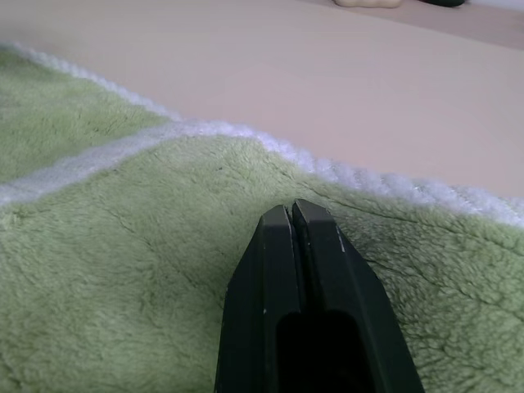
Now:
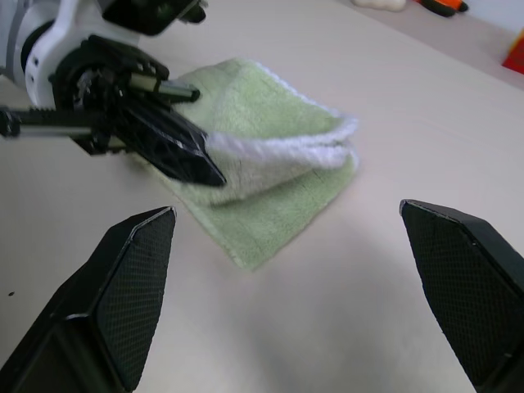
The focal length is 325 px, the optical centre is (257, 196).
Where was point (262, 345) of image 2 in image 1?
out of view
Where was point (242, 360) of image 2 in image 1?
out of view
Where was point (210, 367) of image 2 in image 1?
out of view
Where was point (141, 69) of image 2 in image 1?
moved
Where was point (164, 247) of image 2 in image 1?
on the gripper
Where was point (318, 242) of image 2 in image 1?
out of view
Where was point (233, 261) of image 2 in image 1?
out of view
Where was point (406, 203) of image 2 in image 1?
on the gripper
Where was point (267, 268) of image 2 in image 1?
out of view
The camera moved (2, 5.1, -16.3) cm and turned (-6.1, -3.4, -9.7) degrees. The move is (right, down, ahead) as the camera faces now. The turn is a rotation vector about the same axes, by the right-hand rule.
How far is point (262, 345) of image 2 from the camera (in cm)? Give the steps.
In image 1: out of view, so can't triangulate
Depth by eye: about 17.1 cm
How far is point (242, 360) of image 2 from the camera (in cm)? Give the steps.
In image 1: out of view, so can't triangulate
Depth by eye: about 16.5 cm
